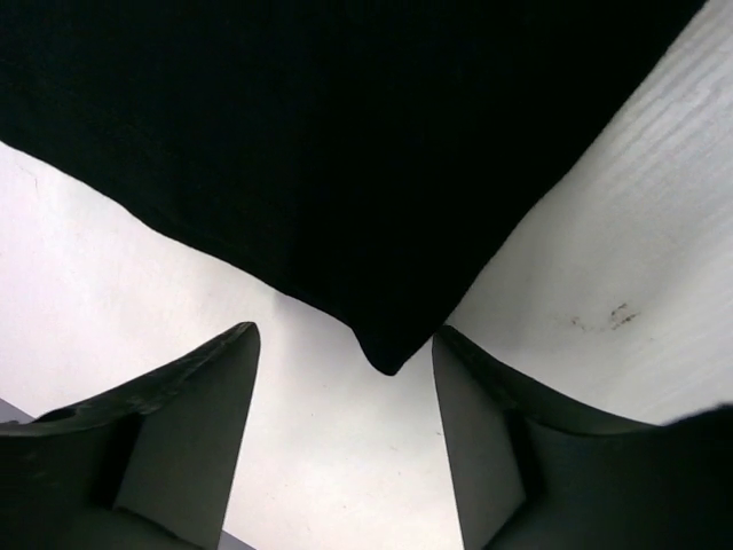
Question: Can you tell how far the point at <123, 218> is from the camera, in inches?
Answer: 6.4

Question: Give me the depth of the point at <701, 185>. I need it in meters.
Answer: 0.101

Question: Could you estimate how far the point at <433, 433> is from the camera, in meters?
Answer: 0.179

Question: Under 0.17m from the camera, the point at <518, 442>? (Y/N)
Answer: Y

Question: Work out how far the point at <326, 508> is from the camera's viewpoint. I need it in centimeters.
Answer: 24.0

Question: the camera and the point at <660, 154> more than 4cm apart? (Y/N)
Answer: Y

